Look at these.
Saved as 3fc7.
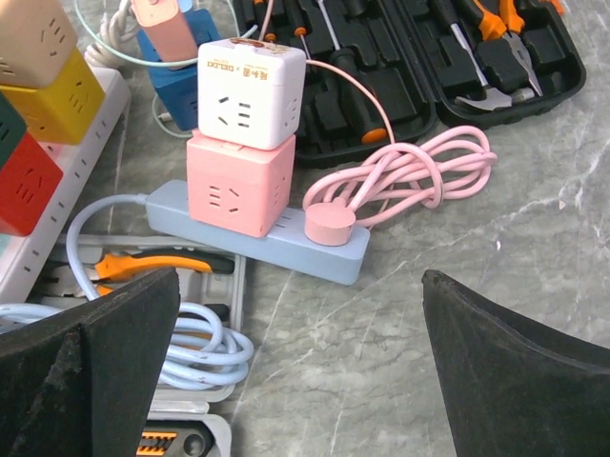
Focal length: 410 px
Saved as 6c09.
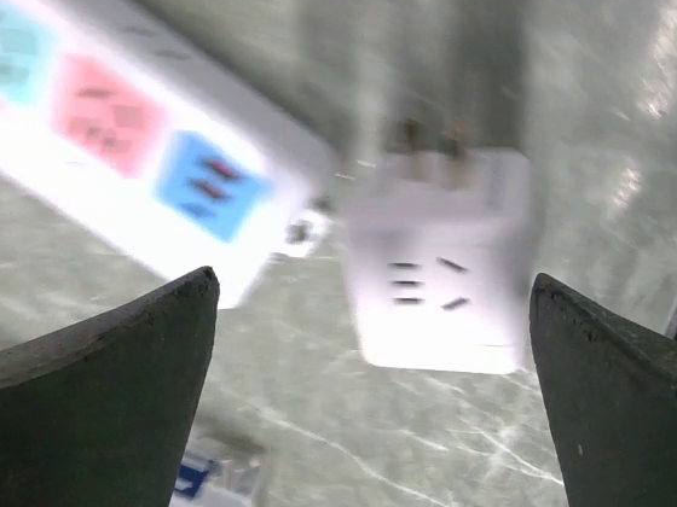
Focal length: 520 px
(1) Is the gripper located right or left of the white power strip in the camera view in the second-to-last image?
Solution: right
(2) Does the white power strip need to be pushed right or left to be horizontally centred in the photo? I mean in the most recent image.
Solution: right
